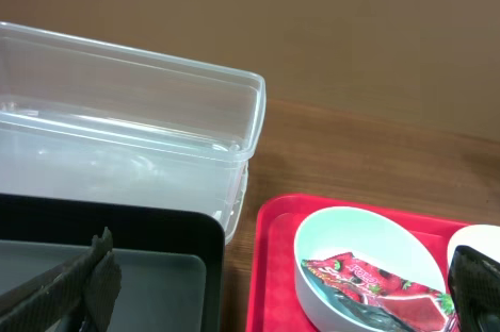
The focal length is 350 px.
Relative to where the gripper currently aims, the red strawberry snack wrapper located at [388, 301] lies 78 millimeters right and 146 millimeters down.
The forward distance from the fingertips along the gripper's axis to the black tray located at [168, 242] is 152 millimeters.
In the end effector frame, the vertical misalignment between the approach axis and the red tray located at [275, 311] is 164 millimeters down.
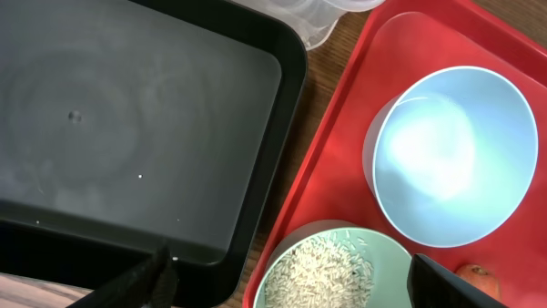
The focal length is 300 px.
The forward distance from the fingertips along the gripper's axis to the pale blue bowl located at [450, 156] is 150 millimeters.
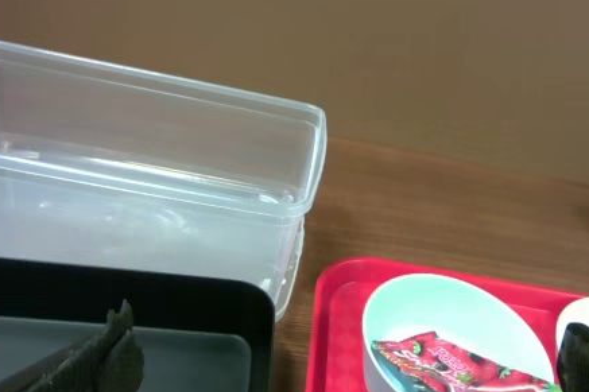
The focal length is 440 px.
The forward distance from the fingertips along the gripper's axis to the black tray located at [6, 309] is 138 millimeters.
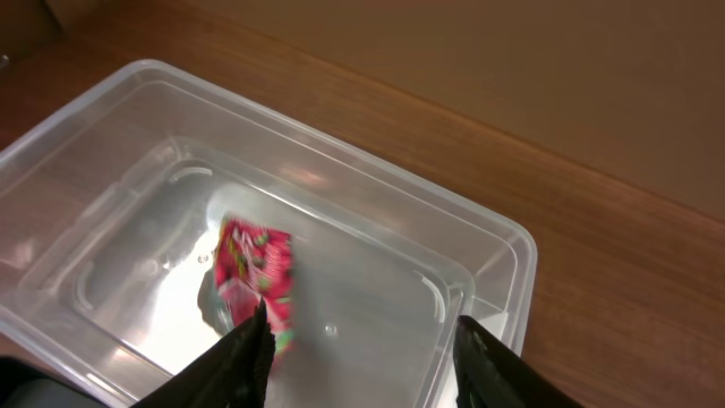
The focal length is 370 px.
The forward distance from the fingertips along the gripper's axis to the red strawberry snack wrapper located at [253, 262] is 172 millimeters.
